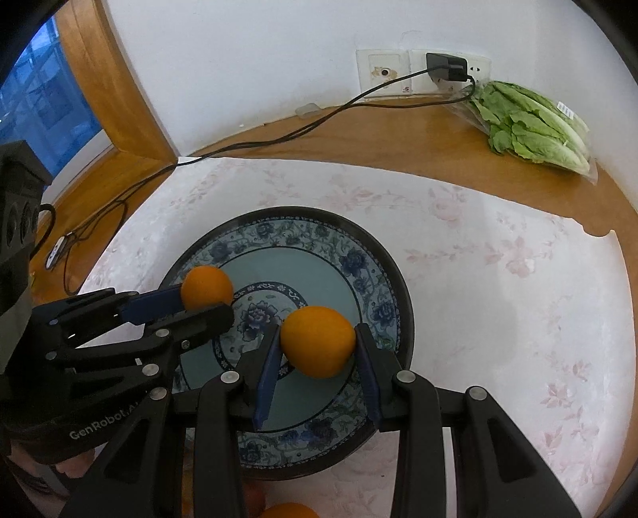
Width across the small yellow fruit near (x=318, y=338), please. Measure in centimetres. 3.3 centimetres
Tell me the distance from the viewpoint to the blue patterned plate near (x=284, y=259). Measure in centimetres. 16.8 centimetres
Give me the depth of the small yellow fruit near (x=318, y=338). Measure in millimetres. 100 millimetres
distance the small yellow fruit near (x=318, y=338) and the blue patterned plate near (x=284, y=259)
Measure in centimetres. 8.0 centimetres
